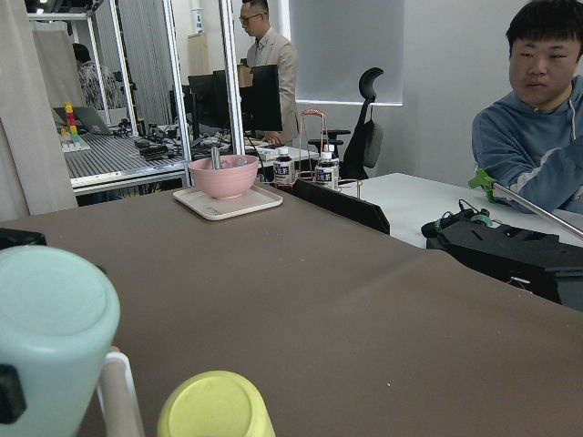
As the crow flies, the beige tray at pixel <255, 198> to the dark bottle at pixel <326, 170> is 21 centimetres.
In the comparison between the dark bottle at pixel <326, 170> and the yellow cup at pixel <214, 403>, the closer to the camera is the yellow cup.
